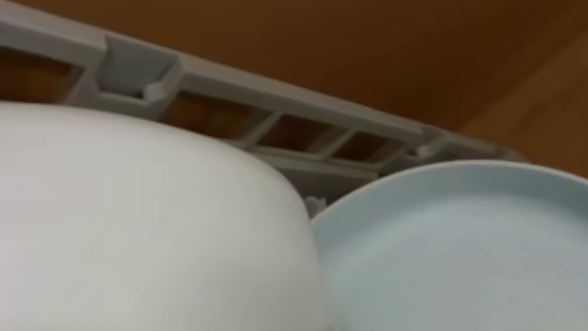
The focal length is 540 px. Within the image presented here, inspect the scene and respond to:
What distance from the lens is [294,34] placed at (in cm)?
30.8

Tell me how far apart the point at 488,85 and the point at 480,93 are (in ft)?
0.033

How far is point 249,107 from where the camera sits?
0.251 meters

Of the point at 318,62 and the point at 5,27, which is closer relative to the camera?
the point at 5,27

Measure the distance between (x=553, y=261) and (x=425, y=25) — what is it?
21.4 cm

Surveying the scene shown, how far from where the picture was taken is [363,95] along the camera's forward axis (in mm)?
378

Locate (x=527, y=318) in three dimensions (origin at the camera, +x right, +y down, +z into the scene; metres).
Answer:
(0.079, 0.052, 0.171)

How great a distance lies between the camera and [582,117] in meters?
0.402

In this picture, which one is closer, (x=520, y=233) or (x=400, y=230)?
(x=520, y=233)

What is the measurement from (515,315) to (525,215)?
0.113 feet

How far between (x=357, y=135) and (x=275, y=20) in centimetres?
7.6

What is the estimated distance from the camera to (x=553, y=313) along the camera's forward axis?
0.548 feet

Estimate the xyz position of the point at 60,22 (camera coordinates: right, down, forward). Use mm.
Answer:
(-74, -46, 188)

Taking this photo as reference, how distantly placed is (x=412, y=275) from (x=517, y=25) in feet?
0.873

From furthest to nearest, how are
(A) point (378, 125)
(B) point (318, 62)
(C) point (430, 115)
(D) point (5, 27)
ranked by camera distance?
(C) point (430, 115)
(B) point (318, 62)
(A) point (378, 125)
(D) point (5, 27)

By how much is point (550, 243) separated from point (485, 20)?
0.235m

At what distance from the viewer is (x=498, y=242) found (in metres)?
0.180

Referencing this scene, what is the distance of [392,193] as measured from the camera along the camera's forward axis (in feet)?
0.632

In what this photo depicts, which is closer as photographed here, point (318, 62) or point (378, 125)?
point (378, 125)

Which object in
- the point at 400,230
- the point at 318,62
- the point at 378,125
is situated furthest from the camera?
the point at 318,62

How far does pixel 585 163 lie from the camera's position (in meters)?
0.396

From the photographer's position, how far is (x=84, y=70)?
0.198 meters

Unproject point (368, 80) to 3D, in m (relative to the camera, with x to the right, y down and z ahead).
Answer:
(0.052, -0.058, 0.369)
